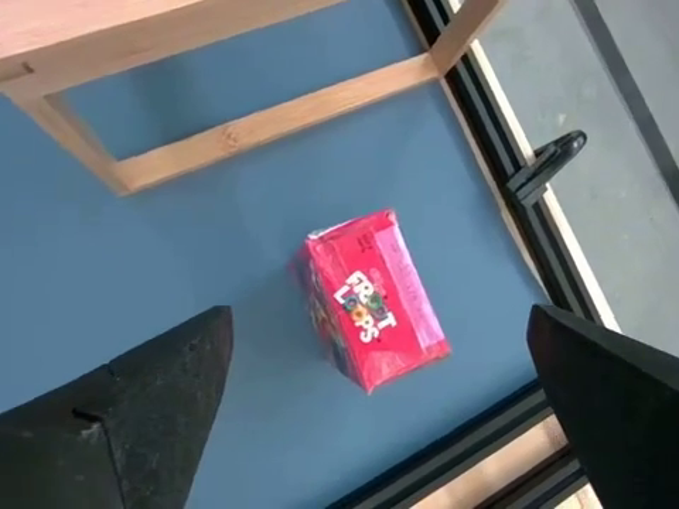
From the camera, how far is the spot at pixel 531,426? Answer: 32.5 centimeters
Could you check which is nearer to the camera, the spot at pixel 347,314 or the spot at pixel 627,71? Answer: the spot at pixel 347,314
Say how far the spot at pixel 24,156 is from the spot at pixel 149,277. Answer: 10.9 centimeters
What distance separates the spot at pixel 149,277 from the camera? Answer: 29.9 centimeters
